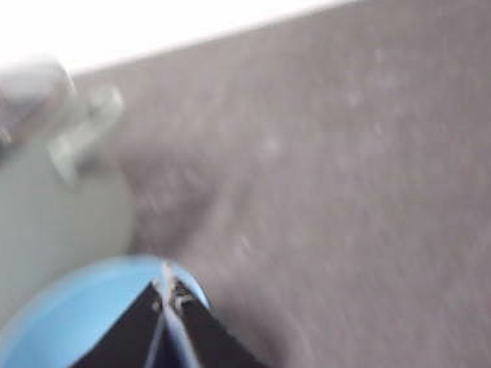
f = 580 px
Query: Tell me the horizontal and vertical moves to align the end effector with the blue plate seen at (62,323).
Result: Left by 0.059 meters and down by 0.124 meters.
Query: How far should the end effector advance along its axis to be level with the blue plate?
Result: ~0.168 meters.
